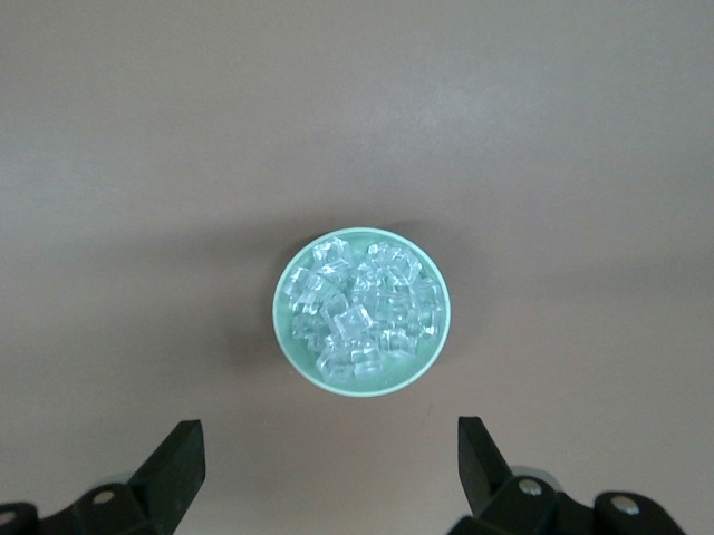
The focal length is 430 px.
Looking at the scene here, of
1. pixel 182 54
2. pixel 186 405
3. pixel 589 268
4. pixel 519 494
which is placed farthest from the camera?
pixel 186 405

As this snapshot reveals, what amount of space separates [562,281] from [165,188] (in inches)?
13.68

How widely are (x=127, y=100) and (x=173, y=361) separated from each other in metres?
0.23

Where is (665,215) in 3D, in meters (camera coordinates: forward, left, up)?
(0.359, -0.257, 0.045)

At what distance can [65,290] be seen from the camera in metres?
0.38

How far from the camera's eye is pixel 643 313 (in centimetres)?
37.8

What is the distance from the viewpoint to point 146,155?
1.161ft

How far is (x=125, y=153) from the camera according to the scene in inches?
13.91

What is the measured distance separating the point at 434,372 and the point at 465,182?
6.77 inches

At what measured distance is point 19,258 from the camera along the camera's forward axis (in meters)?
0.37

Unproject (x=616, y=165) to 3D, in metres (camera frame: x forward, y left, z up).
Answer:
(0.350, -0.210, 0.085)

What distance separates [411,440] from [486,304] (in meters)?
0.15

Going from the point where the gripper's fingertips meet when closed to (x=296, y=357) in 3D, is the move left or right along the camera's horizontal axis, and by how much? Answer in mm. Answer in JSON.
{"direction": "left", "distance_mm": 38}

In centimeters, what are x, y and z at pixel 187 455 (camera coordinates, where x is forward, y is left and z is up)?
(13.6, 5.4, -5.9)

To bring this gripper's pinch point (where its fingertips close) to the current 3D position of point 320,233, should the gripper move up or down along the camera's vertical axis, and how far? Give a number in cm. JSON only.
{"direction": "up", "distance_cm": 9.0}

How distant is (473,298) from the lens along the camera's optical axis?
0.38 m

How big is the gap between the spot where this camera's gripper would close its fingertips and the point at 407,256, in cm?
18.8

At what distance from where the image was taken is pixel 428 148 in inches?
13.77

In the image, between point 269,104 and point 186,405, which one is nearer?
point 269,104

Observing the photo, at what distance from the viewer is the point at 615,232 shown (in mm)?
362

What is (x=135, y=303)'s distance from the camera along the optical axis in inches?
15.05

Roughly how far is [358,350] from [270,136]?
7.38 inches

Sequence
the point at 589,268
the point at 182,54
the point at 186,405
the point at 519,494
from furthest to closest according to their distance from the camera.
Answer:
the point at 186,405
the point at 589,268
the point at 182,54
the point at 519,494

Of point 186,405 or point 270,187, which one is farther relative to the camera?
point 186,405

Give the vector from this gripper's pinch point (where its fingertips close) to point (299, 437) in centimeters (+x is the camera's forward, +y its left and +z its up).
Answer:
(24.7, 4.6, -10.1)

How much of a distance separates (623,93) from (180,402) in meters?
0.47

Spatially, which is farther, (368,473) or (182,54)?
(368,473)
